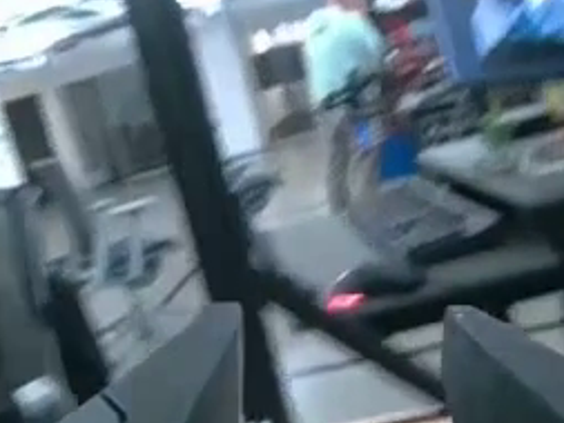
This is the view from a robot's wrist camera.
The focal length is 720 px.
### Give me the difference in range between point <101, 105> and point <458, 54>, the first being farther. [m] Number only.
2.7

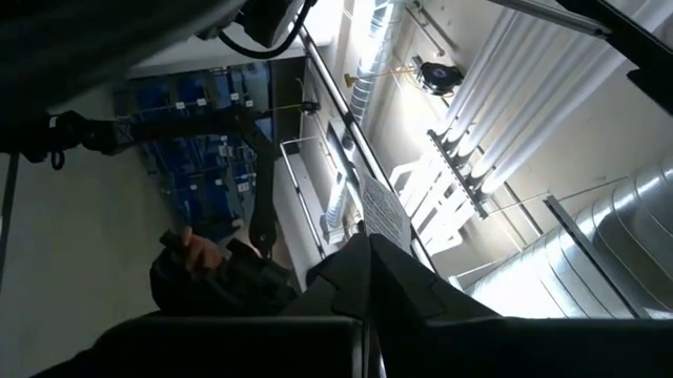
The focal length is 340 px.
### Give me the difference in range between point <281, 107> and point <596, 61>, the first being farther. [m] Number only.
4.0

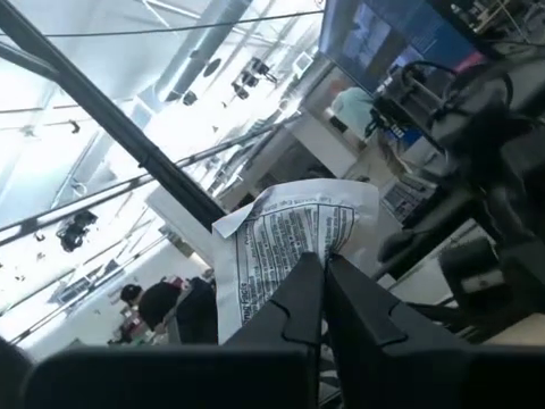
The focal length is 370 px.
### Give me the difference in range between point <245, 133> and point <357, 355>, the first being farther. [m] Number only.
4.8

